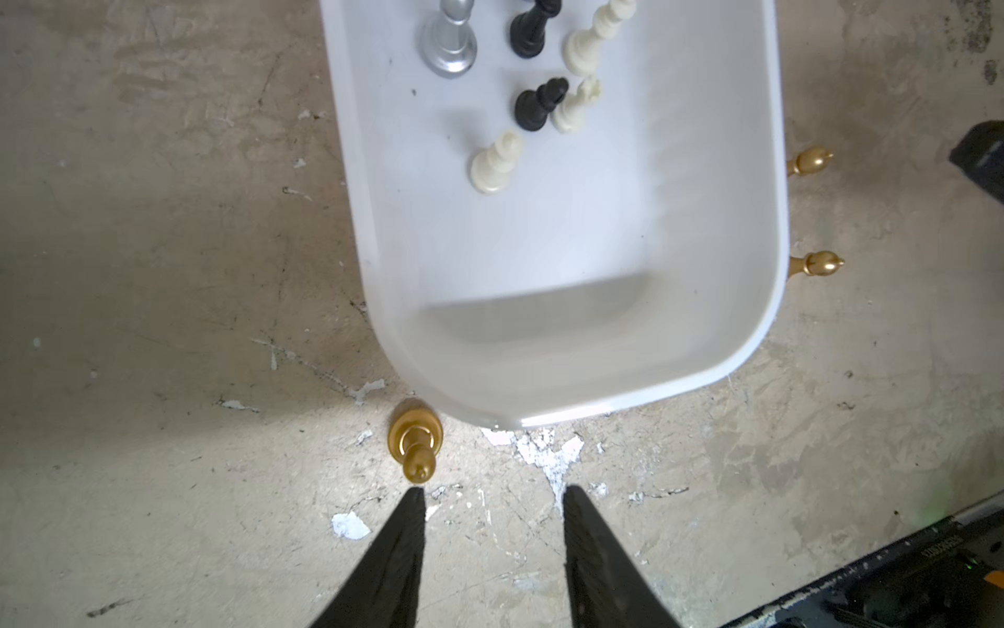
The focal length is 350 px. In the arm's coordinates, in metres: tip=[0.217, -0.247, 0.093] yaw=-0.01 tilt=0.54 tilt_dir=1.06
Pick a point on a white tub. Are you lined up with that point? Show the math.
White tub: at (570, 297)
Where the gripper would land: (452, 416)
Offset right in the image ≈ 0.062 m
Offset up in the image ≈ 0.056 m
Image right, in the arm's axes = (cos(yaw), sin(yaw)) = (cos(-0.01), sin(-0.01)) = (1.000, -0.010)
Image up, in the arm's axes = (-sin(yaw), cos(yaw)) = (0.010, 1.000)
Move = offset right · image right + offset up · image up = 0.062 · (1.000, -0.010) + 0.056 · (0.010, 1.000) = (0.063, 0.055) m
Target = tip + move = (0.217, -0.247) + (0.063, 0.055) = (0.280, -0.192) m
Length of the move = √(0.063² + 0.055²) = 0.084 m
Lined up (within 0.02 m)? 0.084 ≥ 0.02, so no
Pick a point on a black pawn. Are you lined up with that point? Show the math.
Black pawn: at (527, 24)
Where the gripper would land: (452, 416)
Offset right in the image ≈ 0.032 m
Offset up in the image ≈ 0.172 m
Image right, in the arm's axes = (cos(yaw), sin(yaw)) = (cos(-0.01), sin(-0.01)) = (1.000, -0.010)
Image up, in the arm's axes = (-sin(yaw), cos(yaw)) = (0.010, 1.000)
Move = offset right · image right + offset up · image up = 0.032 · (1.000, -0.010) + 0.172 · (0.010, 1.000) = (0.034, 0.172) m
Target = tip + move = (0.217, -0.247) + (0.034, 0.172) = (0.251, -0.075) m
Length of the move = √(0.034² + 0.172²) = 0.175 m
Lined up (within 0.02 m)? 0.175 ≥ 0.02, so no
